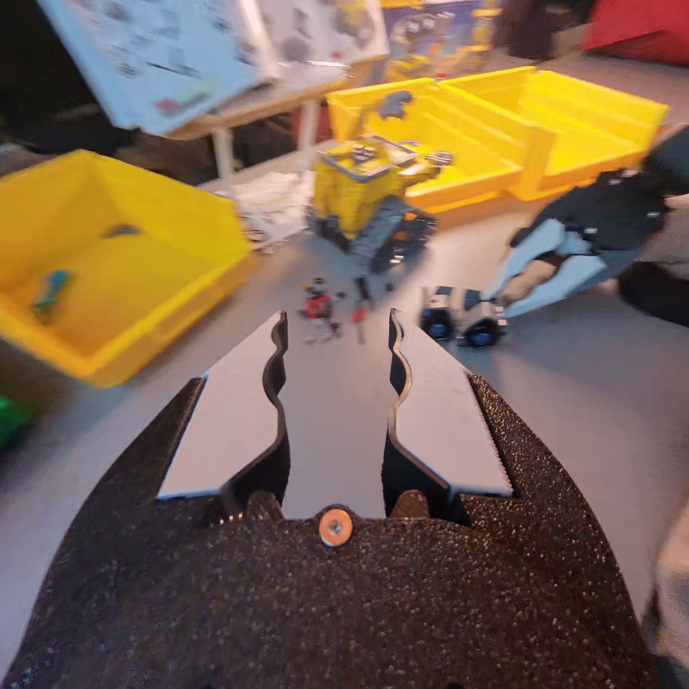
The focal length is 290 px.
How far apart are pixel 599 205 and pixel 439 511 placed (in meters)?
0.34

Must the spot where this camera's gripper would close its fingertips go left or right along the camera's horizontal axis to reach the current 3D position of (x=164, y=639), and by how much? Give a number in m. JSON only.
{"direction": "left", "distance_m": 0.025}

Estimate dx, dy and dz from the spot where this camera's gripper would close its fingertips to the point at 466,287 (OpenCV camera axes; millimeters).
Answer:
(156, -58, 217)

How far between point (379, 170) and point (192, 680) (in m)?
0.37

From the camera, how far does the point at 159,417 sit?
7.9 cm

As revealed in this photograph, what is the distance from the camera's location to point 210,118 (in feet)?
1.01

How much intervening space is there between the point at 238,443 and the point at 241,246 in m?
0.33

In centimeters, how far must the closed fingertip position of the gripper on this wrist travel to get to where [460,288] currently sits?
26.8

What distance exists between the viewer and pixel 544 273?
0.38 metres

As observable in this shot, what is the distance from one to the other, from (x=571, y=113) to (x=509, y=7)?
513 millimetres

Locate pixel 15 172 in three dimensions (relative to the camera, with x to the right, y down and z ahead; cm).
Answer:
(-251.3, -131.8, 220.9)

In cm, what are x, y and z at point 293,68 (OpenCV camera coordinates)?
(-6.1, -32.7, 34.2)

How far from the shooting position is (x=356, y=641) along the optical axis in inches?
1.57

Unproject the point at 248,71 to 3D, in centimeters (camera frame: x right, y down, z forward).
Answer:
(-9.7, -27.7, 29.3)

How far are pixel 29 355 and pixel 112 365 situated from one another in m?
0.16

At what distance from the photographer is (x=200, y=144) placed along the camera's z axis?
2.43 metres

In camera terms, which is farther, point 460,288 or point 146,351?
point 460,288

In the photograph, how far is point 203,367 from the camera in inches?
12.15

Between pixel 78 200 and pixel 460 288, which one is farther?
pixel 78 200

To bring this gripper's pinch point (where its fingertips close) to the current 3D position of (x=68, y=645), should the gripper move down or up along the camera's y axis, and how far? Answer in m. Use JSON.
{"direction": "down", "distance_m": 0.058}

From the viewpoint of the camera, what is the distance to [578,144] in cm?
53.9

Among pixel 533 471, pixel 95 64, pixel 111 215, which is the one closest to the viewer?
pixel 533 471

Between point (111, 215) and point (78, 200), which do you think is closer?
point (78, 200)

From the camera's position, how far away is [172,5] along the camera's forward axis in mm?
259

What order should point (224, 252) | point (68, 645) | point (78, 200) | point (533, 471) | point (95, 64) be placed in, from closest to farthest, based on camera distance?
point (68, 645) < point (533, 471) < point (95, 64) < point (224, 252) < point (78, 200)

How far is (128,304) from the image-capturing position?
1.195 ft

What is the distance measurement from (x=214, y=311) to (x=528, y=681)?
0.38m
